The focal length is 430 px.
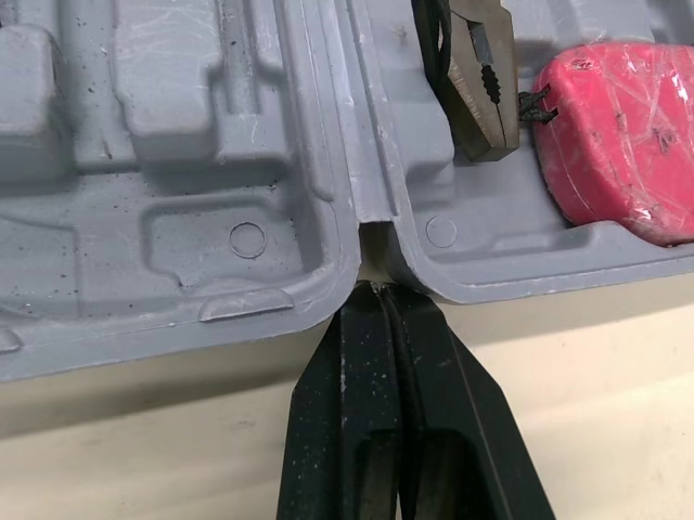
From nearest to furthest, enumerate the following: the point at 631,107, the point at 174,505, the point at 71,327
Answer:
the point at 71,327, the point at 174,505, the point at 631,107

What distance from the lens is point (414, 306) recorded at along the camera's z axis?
0.275 ft

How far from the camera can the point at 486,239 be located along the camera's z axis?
10.8cm

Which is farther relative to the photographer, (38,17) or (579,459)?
(579,459)

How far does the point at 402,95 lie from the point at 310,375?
0.208ft

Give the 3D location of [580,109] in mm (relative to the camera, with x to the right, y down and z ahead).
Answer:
(59, -39, 104)

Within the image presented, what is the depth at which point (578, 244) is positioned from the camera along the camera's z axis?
10.1 centimetres

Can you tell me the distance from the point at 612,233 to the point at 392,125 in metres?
0.060

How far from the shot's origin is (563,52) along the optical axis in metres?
0.112

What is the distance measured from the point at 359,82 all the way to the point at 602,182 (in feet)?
0.208

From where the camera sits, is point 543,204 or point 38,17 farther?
point 543,204

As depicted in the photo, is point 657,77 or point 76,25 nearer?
point 76,25

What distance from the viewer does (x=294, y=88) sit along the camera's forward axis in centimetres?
8.6

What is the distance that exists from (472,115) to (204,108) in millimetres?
59

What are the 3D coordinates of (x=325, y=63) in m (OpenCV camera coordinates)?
(-0.004, -0.043, 0.088)

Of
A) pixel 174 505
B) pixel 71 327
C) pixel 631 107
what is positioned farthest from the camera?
pixel 631 107

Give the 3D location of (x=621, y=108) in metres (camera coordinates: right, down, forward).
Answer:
(0.070, -0.040, 0.106)

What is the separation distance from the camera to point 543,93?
110mm

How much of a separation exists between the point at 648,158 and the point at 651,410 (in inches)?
2.79

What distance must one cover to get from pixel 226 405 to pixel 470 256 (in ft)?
0.220

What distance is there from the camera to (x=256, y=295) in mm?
72

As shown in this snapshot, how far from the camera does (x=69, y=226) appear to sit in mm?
84

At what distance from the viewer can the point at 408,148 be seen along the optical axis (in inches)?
3.58
